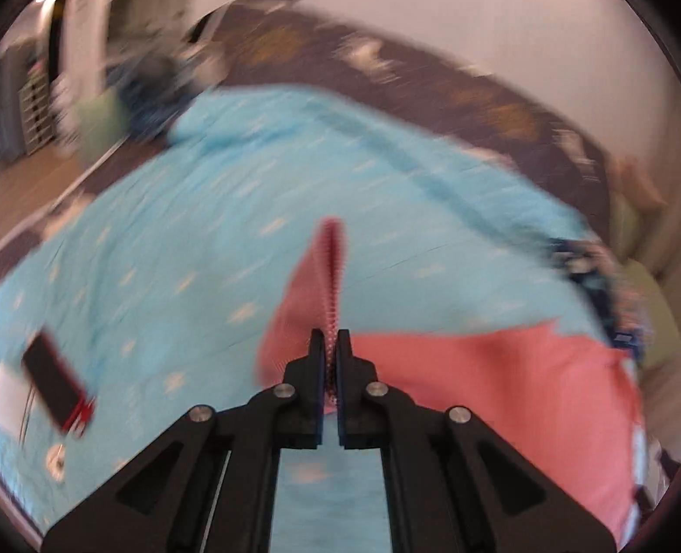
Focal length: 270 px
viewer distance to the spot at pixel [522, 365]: 8.8 in
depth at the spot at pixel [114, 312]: 10.1 in
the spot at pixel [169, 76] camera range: 20.7 in
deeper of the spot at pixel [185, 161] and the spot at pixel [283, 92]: The spot at pixel [283, 92]
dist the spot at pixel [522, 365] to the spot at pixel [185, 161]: 28.2 in
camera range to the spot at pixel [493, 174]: 23.8 in
